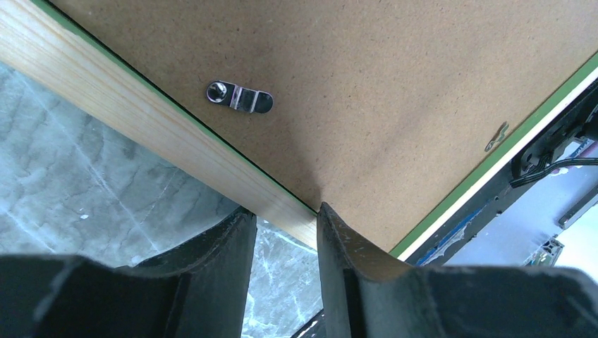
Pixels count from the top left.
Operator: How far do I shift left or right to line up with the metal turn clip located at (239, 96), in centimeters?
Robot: 1.5 centimeters to the left.
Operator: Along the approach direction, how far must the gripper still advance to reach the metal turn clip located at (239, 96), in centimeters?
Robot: 0.8 centimeters.
